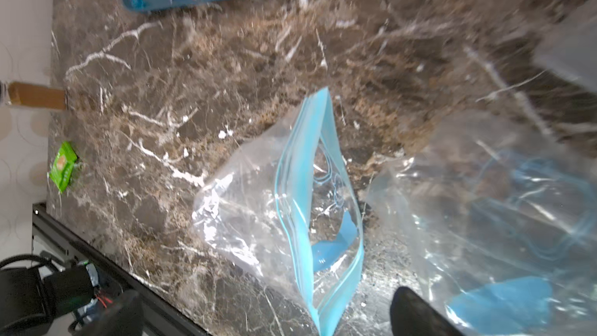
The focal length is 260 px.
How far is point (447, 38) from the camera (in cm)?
17.7
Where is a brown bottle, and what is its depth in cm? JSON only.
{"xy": [16, 93], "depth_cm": 44.0}
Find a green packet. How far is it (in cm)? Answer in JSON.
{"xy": [64, 160], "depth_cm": 48.3}
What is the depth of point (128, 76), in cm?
38.6
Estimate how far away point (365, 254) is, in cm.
20.9
